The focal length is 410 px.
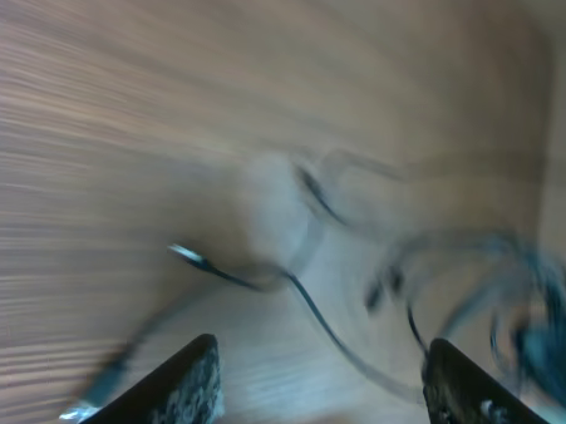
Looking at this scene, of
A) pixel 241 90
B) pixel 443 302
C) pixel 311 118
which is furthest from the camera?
pixel 443 302

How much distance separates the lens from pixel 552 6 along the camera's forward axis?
61.8 cm

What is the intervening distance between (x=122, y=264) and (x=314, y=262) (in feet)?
0.567

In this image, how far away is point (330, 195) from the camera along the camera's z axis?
0.390 m

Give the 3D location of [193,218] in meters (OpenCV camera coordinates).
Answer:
(-0.063, 0.005, 0.302)

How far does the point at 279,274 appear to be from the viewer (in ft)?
1.172

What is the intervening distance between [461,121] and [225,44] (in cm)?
37.6

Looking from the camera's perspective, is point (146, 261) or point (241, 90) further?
point (241, 90)

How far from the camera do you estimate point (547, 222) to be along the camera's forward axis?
830mm

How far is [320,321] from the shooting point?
1.296 ft

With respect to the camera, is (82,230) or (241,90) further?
(241,90)

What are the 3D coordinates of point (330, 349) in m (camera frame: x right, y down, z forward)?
(0.049, 0.139, 0.408)

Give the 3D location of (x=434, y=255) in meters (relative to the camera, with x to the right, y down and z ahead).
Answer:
(0.204, 0.058, 0.527)

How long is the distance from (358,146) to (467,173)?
0.248 meters

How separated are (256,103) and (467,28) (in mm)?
385

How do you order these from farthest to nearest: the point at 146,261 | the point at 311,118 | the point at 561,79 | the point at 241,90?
1. the point at 561,79
2. the point at 311,118
3. the point at 241,90
4. the point at 146,261

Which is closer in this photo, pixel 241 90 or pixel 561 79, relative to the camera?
pixel 241 90

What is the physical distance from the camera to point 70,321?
257 millimetres

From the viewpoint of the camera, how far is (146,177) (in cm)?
27.9

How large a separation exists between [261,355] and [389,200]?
219mm

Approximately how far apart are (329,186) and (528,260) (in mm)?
606

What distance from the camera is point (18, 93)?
0.763 feet

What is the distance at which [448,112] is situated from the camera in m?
0.520
